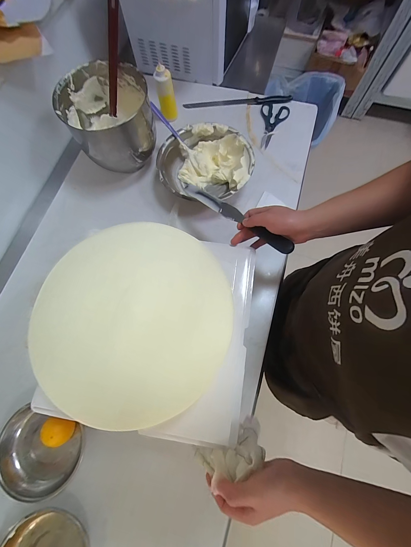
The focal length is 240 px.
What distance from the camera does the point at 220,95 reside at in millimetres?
804

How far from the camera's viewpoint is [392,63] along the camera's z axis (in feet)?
4.779

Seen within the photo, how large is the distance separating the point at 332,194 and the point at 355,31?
3.192 ft

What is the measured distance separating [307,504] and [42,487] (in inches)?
20.32

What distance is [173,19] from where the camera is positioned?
2.038 ft

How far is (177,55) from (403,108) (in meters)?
1.522

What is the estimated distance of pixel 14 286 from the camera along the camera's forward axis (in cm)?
63.1

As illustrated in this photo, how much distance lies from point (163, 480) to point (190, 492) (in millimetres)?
63

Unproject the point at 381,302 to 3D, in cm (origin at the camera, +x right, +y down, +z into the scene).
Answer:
(18.6, 3.0, 25.1)

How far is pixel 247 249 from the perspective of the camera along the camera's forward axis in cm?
50.2

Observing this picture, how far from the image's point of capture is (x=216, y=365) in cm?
35.2

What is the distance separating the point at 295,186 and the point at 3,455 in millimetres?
957

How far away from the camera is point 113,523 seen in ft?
1.604

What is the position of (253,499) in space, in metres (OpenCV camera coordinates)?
(0.065, 0.308, 0.321)

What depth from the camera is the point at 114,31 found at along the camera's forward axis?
51.2 cm

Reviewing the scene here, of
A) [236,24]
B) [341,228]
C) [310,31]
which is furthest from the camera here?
[310,31]

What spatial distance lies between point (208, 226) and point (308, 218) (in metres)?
0.312

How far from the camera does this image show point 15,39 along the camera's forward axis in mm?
518

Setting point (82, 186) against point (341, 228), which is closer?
point (341, 228)

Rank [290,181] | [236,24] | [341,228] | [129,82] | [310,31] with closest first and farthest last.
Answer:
[341,228] → [129,82] → [290,181] → [236,24] → [310,31]

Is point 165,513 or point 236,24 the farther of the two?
point 236,24

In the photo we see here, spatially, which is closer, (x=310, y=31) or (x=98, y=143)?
(x=98, y=143)

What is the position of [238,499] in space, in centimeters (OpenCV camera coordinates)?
(4.5, 30.7, 32.1)
